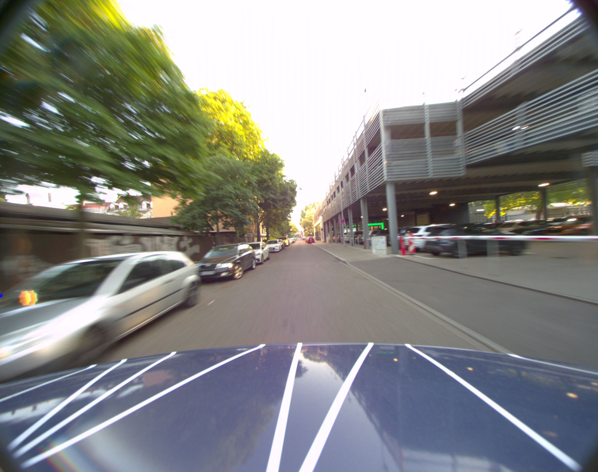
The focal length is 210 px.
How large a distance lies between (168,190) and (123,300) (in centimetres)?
538

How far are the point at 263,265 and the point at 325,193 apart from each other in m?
30.1

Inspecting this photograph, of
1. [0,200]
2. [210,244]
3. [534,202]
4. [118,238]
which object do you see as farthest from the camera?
[534,202]

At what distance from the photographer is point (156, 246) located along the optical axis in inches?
403

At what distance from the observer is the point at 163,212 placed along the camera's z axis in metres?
31.7

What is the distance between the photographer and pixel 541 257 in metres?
9.16

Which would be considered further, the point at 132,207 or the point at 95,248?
the point at 132,207

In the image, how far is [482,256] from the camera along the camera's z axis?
33.4 ft

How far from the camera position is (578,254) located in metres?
9.25

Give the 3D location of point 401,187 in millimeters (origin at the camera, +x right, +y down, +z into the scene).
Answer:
(8433, -4195, 17418)

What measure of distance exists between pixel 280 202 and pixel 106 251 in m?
15.7

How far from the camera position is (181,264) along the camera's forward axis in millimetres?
5139

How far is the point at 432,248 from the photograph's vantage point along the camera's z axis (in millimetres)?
9920

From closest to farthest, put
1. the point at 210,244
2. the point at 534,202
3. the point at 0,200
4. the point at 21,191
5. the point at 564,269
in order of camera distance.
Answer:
the point at 0,200 → the point at 21,191 → the point at 564,269 → the point at 210,244 → the point at 534,202

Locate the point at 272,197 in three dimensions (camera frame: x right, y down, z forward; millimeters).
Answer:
(-2569, -3833, 19622)

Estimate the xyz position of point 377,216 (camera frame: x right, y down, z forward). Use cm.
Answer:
(1699, -481, 4593)

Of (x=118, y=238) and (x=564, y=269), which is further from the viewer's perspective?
(x=118, y=238)

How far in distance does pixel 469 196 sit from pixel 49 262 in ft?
122

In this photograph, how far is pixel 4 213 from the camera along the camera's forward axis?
23.0 feet

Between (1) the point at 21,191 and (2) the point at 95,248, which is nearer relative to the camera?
(1) the point at 21,191

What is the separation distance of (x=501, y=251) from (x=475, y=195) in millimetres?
23931

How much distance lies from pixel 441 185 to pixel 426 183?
1.26m

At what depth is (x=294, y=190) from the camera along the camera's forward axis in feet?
83.4
